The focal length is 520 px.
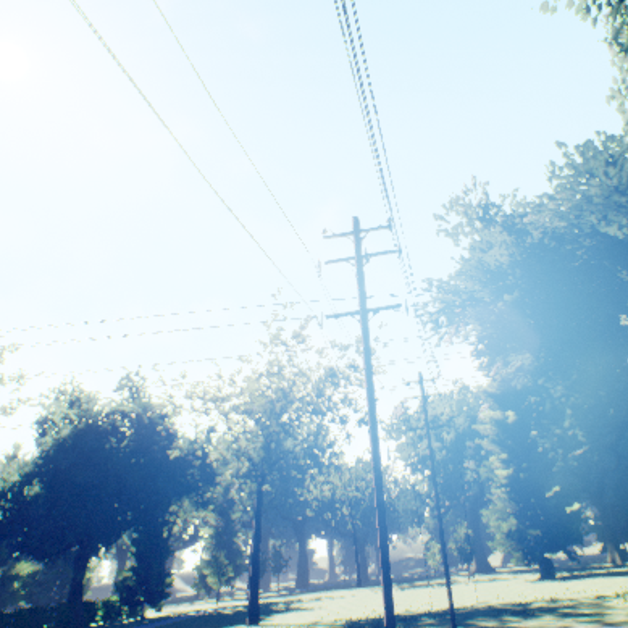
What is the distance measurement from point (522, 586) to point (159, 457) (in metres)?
40.8

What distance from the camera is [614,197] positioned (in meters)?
20.3

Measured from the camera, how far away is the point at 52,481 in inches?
2154

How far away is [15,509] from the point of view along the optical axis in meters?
54.8

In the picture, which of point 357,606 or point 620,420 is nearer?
point 357,606

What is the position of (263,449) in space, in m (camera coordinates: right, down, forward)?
(-3.52, 10.43, 41.86)

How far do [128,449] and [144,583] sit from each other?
1543 centimetres

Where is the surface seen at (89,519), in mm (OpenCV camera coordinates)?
(-22081, 20558, 57441)

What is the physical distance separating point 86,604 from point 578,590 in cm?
5064

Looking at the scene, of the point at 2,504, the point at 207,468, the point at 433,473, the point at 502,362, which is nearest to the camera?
the point at 433,473

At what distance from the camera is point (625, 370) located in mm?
39492

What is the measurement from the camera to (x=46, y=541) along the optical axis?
56.1m

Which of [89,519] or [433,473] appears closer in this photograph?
[433,473]

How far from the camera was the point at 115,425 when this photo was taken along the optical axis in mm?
59223

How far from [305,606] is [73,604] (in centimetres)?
2469

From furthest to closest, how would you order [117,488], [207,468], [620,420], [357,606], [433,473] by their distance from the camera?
[207,468]
[117,488]
[620,420]
[357,606]
[433,473]

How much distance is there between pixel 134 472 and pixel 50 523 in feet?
40.9

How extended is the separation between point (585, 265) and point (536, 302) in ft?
16.9

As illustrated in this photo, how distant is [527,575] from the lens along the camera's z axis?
57.9m

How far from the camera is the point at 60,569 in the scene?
8686cm

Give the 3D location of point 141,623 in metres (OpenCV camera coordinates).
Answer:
(-15.71, 29.12, 53.44)

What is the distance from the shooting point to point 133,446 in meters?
61.4

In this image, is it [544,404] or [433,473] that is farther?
[544,404]
